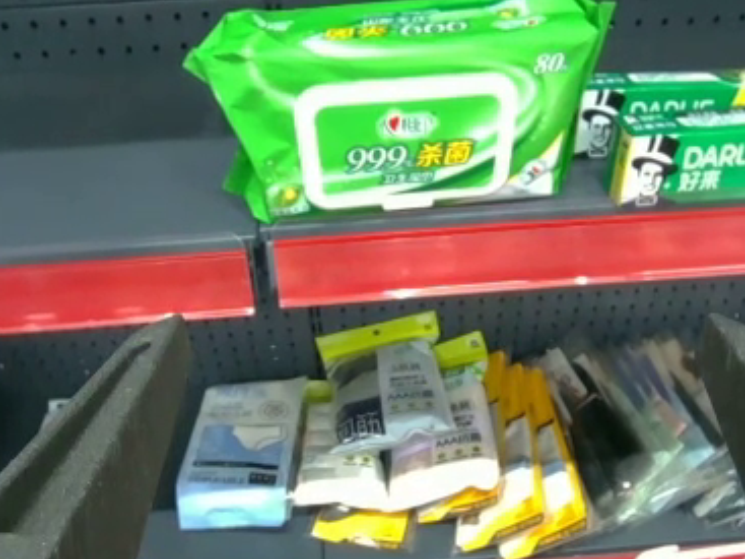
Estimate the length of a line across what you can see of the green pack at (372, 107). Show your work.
Real size ~ 18.1 cm
Opposite edges: (227, 117), (580, 93)
Size in pixels = sqrt((580 - 227)**2 + (117 - 93)**2) = 354 px
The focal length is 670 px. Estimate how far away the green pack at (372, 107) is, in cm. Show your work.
Distance from the camera = focal length * real size / size in pixels = 670 * 18.1 / 354 = 34.3 cm
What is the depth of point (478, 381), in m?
0.751
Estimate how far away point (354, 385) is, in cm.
74.0
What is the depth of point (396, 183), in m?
0.361
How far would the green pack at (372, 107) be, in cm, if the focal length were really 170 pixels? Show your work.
Distance from the camera = focal length * real size / size in pixels = 170 * 18.1 / 354 = 8.7 cm
